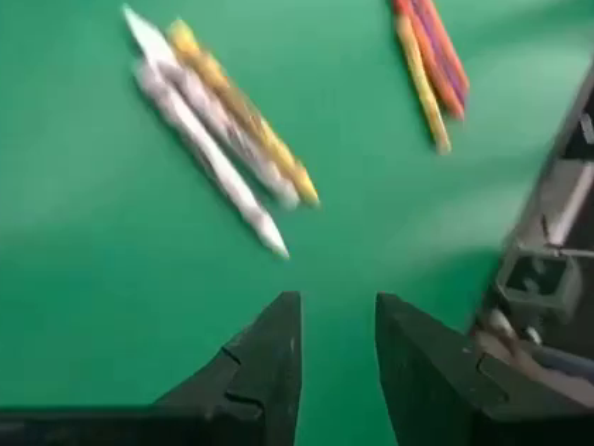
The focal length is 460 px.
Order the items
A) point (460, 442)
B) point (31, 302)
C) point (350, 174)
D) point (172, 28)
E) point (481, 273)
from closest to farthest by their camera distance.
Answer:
point (460, 442), point (31, 302), point (172, 28), point (350, 174), point (481, 273)

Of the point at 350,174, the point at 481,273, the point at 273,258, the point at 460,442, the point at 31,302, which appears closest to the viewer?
the point at 460,442

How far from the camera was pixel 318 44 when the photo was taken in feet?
0.71

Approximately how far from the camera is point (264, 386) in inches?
2.45

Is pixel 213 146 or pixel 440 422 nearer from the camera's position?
pixel 440 422

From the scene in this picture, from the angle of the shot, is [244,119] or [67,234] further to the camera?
[244,119]

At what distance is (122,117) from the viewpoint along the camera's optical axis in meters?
0.16

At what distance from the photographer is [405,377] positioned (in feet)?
0.27

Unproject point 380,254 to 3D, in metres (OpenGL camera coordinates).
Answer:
(0.047, -0.018, -0.256)

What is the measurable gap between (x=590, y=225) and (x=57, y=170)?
270.6 cm

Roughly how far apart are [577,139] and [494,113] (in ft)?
1.44

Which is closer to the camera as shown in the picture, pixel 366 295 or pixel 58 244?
pixel 58 244

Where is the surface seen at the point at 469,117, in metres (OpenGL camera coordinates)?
(0.118, 0.072, -0.314)

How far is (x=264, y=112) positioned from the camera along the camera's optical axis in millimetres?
199

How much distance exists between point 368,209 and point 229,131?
9.7cm

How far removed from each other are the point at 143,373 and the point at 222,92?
0.362ft

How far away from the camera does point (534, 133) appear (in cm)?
38.6

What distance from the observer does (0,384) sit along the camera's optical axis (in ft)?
0.45

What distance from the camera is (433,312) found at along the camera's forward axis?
29.5 cm

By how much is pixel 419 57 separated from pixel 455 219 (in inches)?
4.30

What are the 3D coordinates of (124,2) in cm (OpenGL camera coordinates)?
(-5.9, 7.6, -15.8)

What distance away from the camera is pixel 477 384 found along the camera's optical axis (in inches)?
2.48

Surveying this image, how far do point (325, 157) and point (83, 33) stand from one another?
116 millimetres
